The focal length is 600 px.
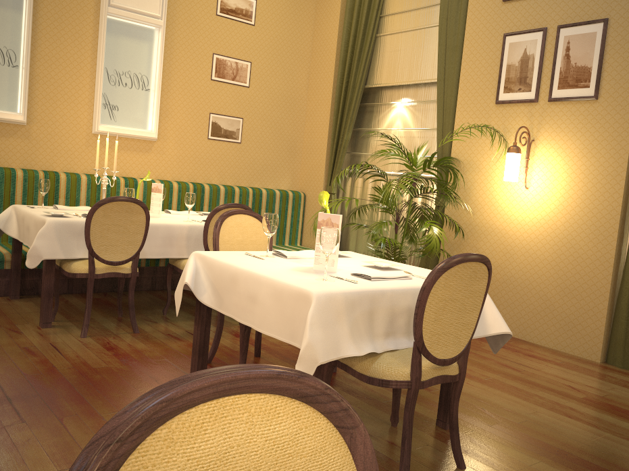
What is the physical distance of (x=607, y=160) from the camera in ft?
15.0

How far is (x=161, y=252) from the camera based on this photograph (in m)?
4.49

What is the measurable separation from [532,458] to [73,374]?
238 cm

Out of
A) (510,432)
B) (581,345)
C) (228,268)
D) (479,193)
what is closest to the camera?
(228,268)

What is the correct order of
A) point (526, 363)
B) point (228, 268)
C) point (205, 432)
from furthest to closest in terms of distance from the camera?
1. point (526, 363)
2. point (228, 268)
3. point (205, 432)

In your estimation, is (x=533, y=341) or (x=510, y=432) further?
(x=533, y=341)

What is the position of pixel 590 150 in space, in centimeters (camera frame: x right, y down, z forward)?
(216, -67, 467)

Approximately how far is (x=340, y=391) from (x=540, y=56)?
132 inches

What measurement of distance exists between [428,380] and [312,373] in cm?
51

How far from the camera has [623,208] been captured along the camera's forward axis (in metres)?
4.51

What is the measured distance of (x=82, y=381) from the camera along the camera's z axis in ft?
10.4

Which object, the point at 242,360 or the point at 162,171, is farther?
the point at 162,171

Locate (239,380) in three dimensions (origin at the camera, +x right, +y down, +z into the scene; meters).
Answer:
(-0.09, 0.17, 0.69)

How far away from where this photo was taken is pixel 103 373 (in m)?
3.33

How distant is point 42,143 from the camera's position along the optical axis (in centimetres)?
564

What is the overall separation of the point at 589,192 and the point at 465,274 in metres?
2.80

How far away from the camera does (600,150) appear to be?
15.1ft

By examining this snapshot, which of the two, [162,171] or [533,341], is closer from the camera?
[533,341]

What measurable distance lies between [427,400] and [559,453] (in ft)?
2.50

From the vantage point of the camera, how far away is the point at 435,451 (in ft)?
9.02

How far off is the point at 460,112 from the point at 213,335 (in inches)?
123

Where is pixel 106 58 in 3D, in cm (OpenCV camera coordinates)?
(-208, -177, 596)

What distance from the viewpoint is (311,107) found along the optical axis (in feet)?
24.3
